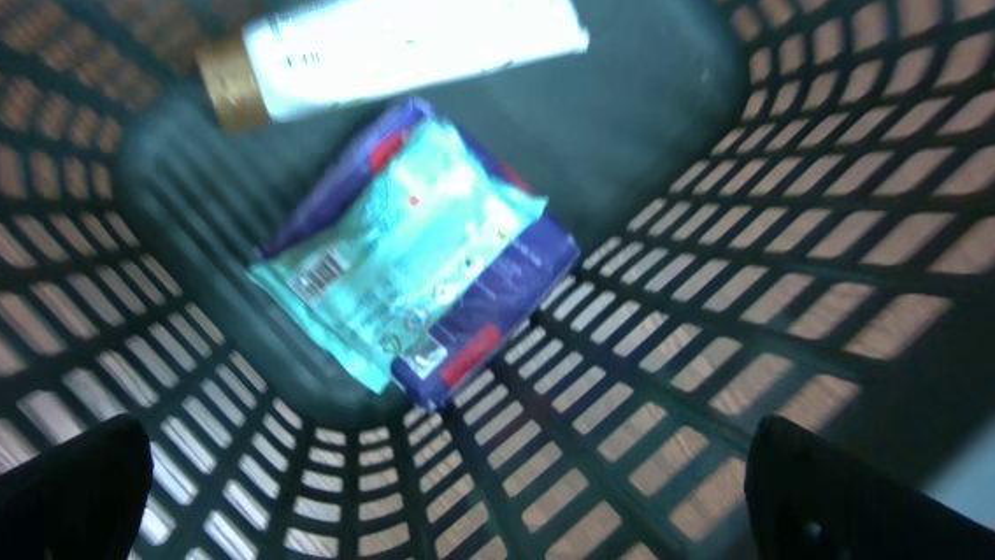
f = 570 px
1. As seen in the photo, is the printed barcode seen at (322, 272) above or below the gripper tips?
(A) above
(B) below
A
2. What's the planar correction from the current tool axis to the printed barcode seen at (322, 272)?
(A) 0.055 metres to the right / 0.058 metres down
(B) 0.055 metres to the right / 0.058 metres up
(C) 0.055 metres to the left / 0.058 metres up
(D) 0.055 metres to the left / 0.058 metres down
D
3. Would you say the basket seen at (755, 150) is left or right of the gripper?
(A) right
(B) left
A
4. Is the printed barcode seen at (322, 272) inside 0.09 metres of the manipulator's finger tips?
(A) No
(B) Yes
A
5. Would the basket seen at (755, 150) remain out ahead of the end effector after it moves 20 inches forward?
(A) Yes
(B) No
B
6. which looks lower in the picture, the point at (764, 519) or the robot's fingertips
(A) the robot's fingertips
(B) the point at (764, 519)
B
